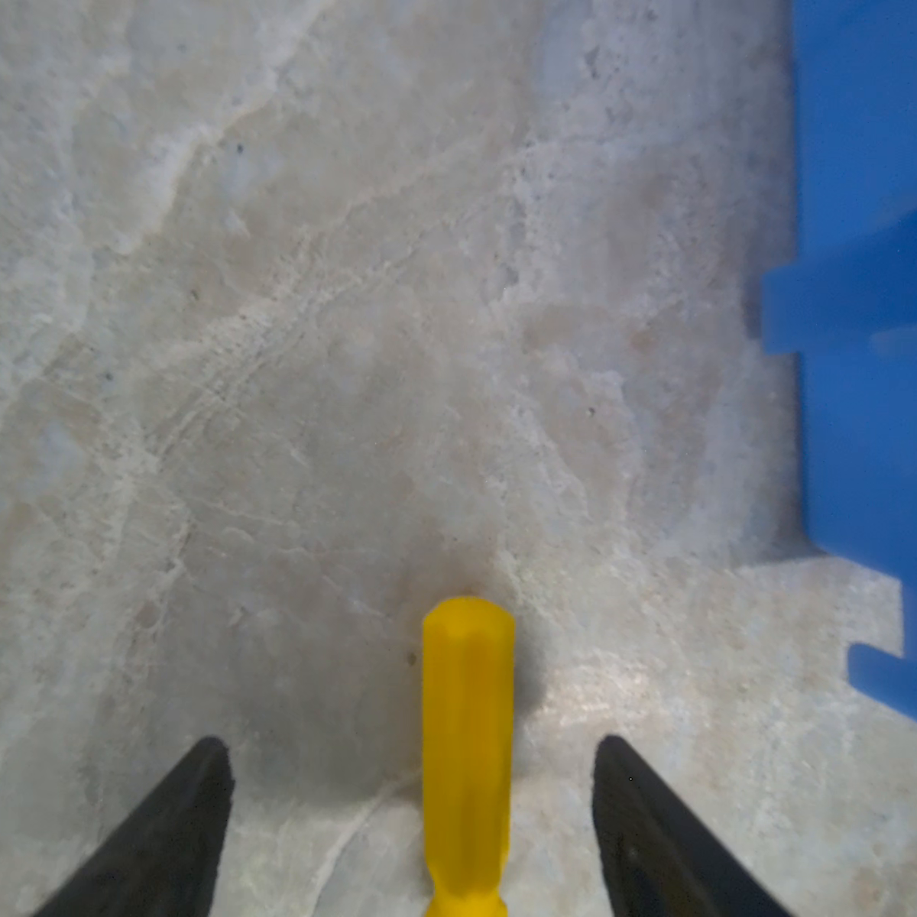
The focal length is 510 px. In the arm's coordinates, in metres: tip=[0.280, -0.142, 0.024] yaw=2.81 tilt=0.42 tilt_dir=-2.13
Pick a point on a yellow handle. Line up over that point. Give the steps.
Yellow handle: pixel (467, 628)
Spot straight below the gripper: (402, 714)
Error right in the picture ≈ 0.011 m
Error up in the picture ≈ 0.023 m
Picture right, in the arm's axes = (cos(yaw), sin(yaw)) = (cos(2.81), sin(2.81)) = (-0.946, 0.326)
Picture up, in the arm's axes = (-sin(yaw), cos(yaw)) = (-0.326, -0.946)
Move = error right · picture right + error up · picture up = 0.011 · (-0.946, 0.326) + 0.023 · (-0.326, -0.946) = (-0.018, -0.018) m
New position = tip + move = (0.280, -0.142) + (-0.018, -0.018) = (0.262, -0.160) m
Distance to move = √((-0.018)² + (-0.018)²) = 0.025 m
Lined up before the move (within 0.02 m)? 0.025 ≥ 0.02, so no
